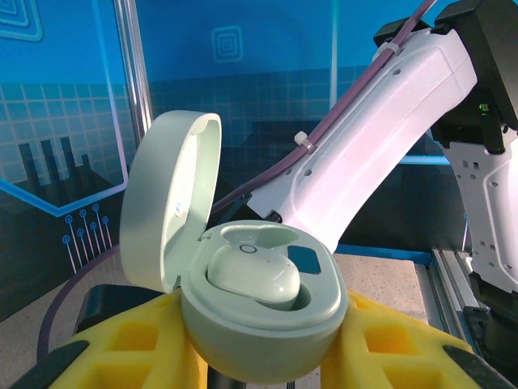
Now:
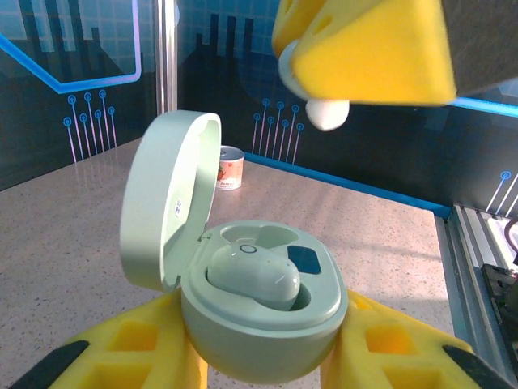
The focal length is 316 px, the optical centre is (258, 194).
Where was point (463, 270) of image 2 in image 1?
[448, 315]
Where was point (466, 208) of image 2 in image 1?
[444, 251]
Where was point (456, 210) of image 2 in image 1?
[435, 254]
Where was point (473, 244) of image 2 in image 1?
[454, 287]
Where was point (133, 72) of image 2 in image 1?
[122, 182]
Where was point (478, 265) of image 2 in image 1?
[461, 308]
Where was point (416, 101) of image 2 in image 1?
moved
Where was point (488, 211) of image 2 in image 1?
[464, 250]
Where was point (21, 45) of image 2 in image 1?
[22, 185]
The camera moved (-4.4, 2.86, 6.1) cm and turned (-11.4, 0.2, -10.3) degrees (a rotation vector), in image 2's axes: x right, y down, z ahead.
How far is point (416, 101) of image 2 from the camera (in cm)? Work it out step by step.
Match in image 1: it moved, so can't triangulate
Depth ≈ 8.0 cm
